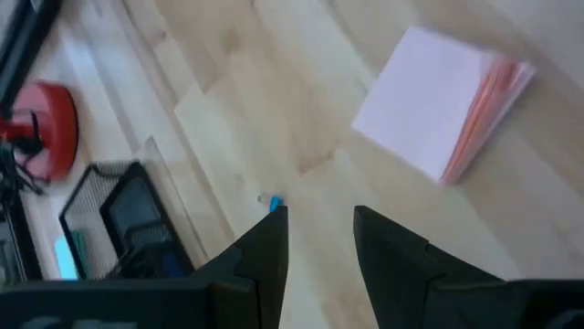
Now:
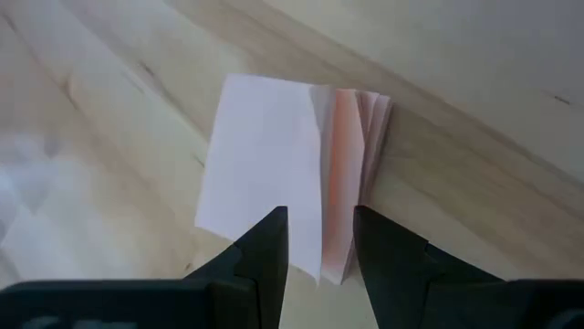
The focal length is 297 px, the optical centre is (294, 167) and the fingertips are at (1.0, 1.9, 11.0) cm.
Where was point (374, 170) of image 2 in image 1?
[500, 123]
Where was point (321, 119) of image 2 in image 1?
[480, 85]
